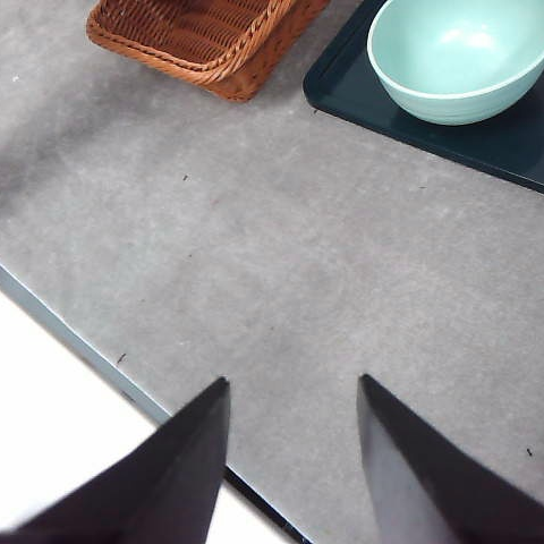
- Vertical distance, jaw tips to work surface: 192 millimetres
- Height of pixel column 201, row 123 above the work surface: 0 millimetres
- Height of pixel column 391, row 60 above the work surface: 38 millimetres
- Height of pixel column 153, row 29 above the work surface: 17 millimetres
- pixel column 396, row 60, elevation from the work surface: 33 millimetres
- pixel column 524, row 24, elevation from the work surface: 32 millimetres
